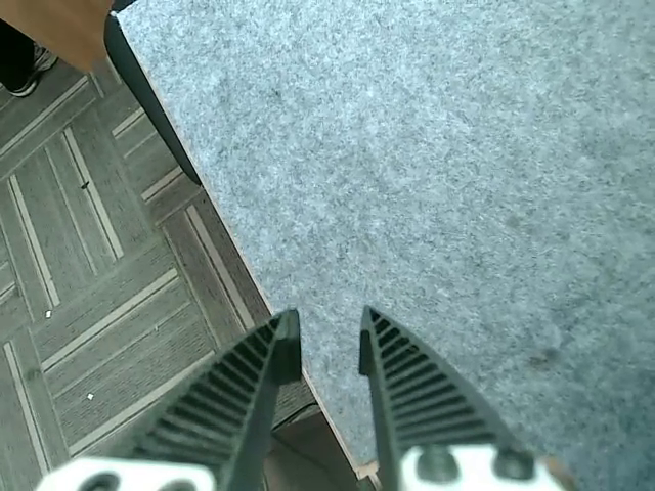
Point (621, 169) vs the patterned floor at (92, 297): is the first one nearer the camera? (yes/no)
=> Yes.
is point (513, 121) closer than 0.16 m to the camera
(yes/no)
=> No.
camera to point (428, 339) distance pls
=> Approx. 26 cm.
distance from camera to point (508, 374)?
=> Approx. 24 cm.
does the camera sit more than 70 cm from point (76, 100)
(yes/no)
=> Yes.
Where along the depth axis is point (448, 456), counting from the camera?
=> Approx. 8 cm.
